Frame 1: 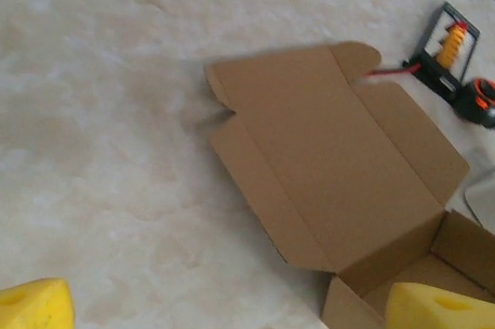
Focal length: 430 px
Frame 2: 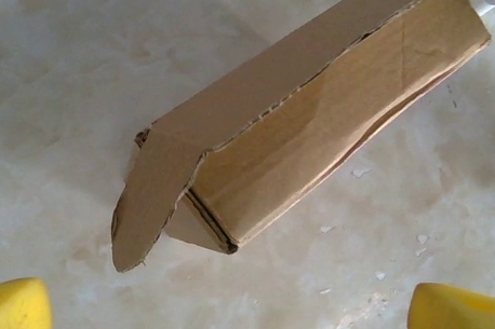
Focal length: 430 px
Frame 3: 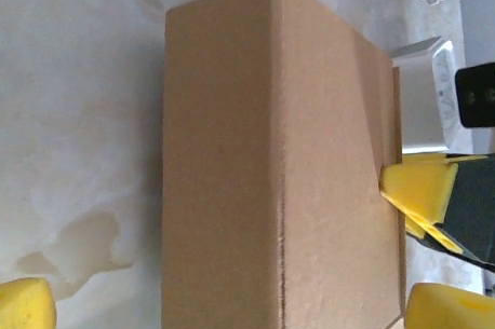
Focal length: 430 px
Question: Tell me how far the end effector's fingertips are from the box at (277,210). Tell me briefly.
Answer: Estimated at 4.5 centimeters.

